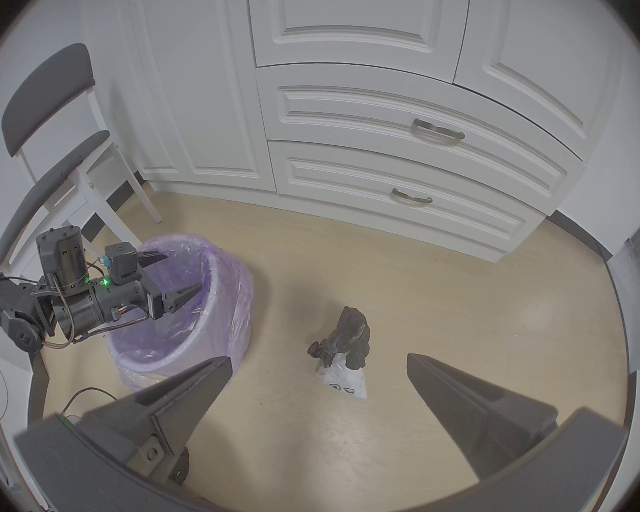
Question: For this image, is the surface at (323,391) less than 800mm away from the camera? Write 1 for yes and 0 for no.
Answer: 1

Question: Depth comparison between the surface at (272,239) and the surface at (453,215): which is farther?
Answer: The surface at (272,239).

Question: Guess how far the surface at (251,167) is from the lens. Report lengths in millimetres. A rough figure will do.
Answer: Around 543mm.

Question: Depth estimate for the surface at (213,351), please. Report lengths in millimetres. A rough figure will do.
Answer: Around 236mm.

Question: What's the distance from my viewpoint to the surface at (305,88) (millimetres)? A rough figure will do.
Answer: Around 325mm.

